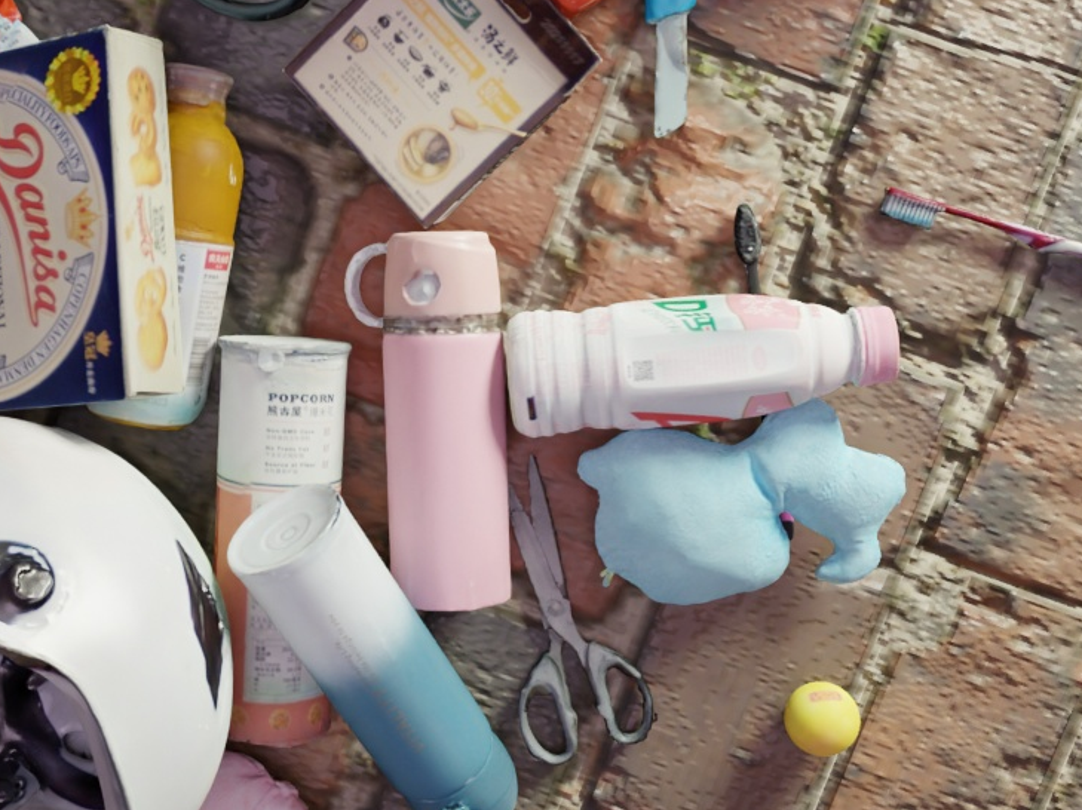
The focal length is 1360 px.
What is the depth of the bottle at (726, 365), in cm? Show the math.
Edge pixels: (506, 375), (899, 343)
Physical size across the view ≈ 20.6 cm
Size in pixels = √((899 − 506)² + (375 − 343)²) = 394 px
Distance = focal length × physical size ÷ size in pixels = 1360 × 20.6 ÷ 394 = 71.1 cm
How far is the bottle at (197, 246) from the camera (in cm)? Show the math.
Edge pixels: (225, 73), (142, 428)
Physical size across the view ≈ 19.4 cm
Size in pixels = √((225 − 142)² + (428 − 73)²) = 365 px
Distance = focal length × physical size ÷ size in pixels = 1360 × 19.4 ÷ 365 = 72.3 cm
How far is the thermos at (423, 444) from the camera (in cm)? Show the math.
Edge pixels: (418, 231), (442, 611)
Physical size across the view ≈ 20.5 cm
Size in pixels = √((442 − 418)² + (611 − 231)²) = 381 px
Distance = focal length × physical size ÷ size in pixels = 1360 × 20.5 ÷ 381 = 73.2 cm
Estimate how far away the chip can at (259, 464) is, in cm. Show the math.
Edge pixels: (284, 337), (264, 745)
Physical size across the view ≈ 22.1 cm
Size in pixels = √((284 − 264)² + (745 − 337)²) = 408 px
Distance = focal length × physical size ÷ size in pixels = 1360 × 22.1 ÷ 408 = 73.7 cm
